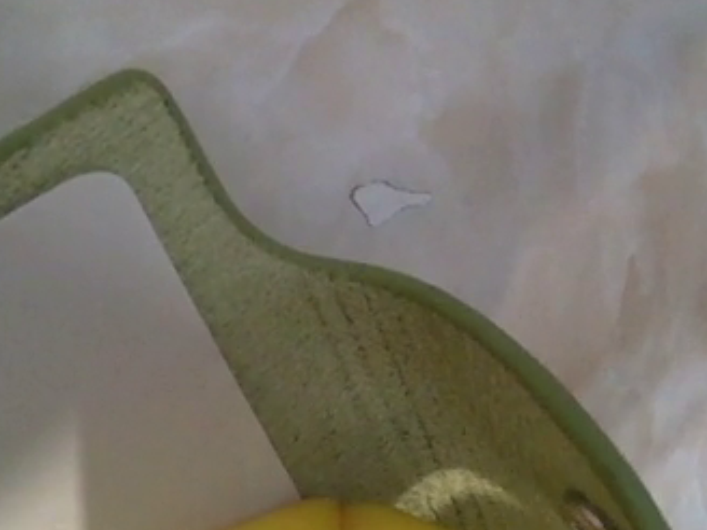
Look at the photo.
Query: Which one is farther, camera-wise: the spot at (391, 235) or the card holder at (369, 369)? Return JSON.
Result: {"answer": "spot at (391, 235)"}
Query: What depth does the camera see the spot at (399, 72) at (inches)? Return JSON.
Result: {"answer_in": 5.1}
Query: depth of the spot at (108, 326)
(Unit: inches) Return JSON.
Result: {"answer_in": 3.8}
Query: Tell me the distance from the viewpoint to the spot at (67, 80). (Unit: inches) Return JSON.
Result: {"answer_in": 3.7}
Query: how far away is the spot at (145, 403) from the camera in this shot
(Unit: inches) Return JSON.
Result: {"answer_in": 3.9}
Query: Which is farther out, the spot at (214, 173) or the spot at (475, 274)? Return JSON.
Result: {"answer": "spot at (475, 274)"}
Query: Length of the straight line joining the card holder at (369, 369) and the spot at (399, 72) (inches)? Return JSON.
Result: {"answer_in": 2.0}
